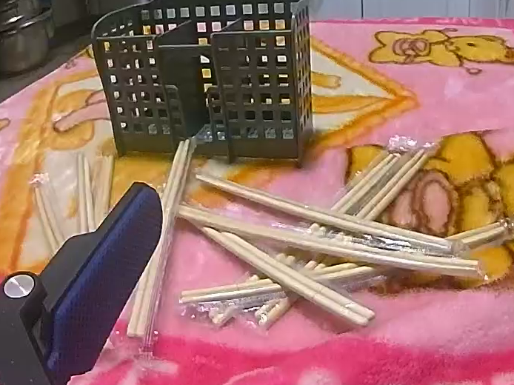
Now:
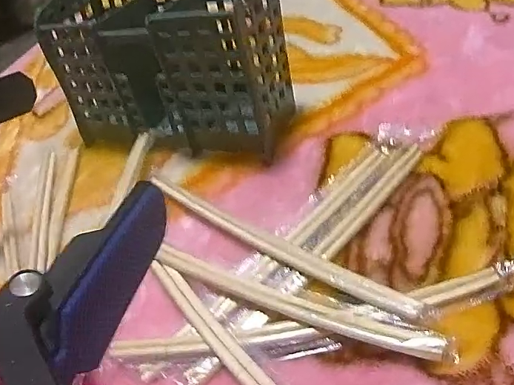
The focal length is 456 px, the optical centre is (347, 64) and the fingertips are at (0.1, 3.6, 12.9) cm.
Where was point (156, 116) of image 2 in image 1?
[197, 126]
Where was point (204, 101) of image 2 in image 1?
[249, 110]
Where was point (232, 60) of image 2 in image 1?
[281, 73]
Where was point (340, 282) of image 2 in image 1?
[385, 233]
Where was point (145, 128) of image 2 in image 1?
[186, 136]
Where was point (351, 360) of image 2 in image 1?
[400, 290]
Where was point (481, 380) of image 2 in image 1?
[510, 282]
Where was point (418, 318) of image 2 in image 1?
[452, 251]
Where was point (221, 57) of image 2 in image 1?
[272, 70]
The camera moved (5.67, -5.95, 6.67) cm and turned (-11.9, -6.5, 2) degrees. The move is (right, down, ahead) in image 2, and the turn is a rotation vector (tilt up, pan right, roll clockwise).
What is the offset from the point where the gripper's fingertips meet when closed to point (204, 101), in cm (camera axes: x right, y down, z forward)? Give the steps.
Same point in image 1: (249, 110)
Lens distortion: small
Corrected for the turn = (249, 110) rotated by (11.9, 6.5, -2) degrees = (302, 17)
Shift in x = 302 − 204 = 98 px
Pixels from centre = 302 − 347 = -45 px
Depth = (focal length × move right − pixels from centre × move ahead) ÷ shift = (456 × 5.67 − (-45) × 6.67) ÷ 98 = (2585.52 − (-300.15)) ÷ 98 = 2885.67 ÷ 98 = 29.4 cm
Right of the camera ≈ -9.6 cm
Down from the camera ≈ 2.5 cm
From the fingertips = (right, down, depth) − fingertips = (-9.6, 2.5, 29.4) − (0.1, 3.6, 12.9) = (-9.7, -1.1, 16.5) cm
Is that point where the fingertips would close? no
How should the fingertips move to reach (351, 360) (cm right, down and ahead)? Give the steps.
Same point in image 1: (400, 290)
Lens distortion: too large to triangulate
Estimated depth ≈ 17.1 cm
Right of the camera ≈ 0.2 cm
Down from the camera ≈ 13.1 cm
From the fingertips = (right, down, depth) − fingertips = (0.2, 13.1, 17.1) − (0.1, 3.6, 12.9) = (0.1, 9.5, 4.2) cm
Is that point where the fingertips would close? no
